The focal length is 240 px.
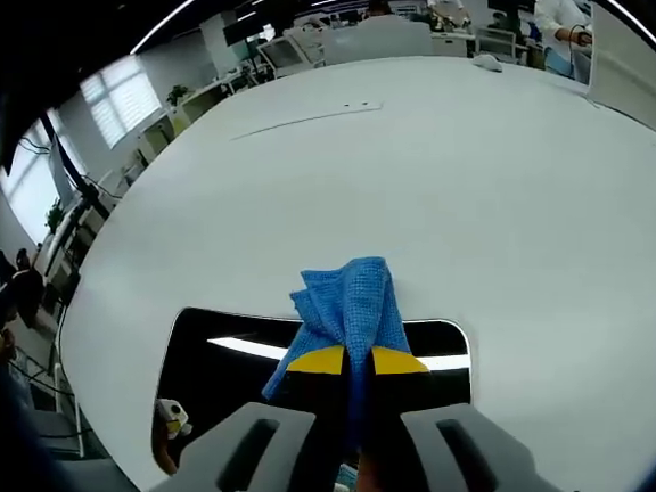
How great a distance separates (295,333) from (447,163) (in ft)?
0.70

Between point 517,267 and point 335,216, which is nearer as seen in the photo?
point 517,267

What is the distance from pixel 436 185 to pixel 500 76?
1.943ft

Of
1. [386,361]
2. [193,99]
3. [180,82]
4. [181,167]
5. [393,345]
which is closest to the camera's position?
[386,361]

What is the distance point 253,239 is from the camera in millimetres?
218

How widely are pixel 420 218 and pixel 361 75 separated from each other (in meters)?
0.57

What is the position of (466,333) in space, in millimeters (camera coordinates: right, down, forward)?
(82, 53, 119)

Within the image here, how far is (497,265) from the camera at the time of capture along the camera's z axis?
138mm

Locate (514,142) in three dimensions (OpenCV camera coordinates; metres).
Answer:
(0.234, -0.131, 0.215)

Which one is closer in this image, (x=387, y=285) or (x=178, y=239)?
(x=387, y=285)

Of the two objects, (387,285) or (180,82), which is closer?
(387,285)

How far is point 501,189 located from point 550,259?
8.3cm

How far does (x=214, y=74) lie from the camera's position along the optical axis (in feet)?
13.52

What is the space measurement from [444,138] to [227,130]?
0.48 metres

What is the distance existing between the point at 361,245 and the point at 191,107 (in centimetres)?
421.7

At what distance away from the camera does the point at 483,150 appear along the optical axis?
217 millimetres

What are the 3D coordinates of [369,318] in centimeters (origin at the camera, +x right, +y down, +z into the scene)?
(1.9, 3.4, 10.7)

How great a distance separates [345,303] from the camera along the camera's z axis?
11.3 centimetres

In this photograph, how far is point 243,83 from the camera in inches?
128.62

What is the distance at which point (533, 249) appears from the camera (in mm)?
134

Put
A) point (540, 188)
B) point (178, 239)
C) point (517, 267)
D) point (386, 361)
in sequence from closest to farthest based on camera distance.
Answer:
point (386, 361) → point (517, 267) → point (540, 188) → point (178, 239)

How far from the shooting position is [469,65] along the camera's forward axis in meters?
0.50

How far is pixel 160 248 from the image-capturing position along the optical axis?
26.3cm
